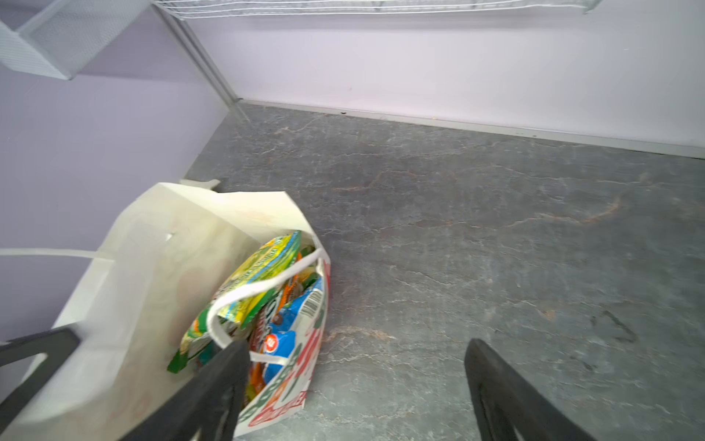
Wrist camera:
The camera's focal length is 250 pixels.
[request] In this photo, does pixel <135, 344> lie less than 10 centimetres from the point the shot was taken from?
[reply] no
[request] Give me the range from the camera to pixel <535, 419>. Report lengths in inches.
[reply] 2.4 inches
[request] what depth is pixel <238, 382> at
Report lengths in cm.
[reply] 8.7 centimetres
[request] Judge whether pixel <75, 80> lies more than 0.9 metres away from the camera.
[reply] no
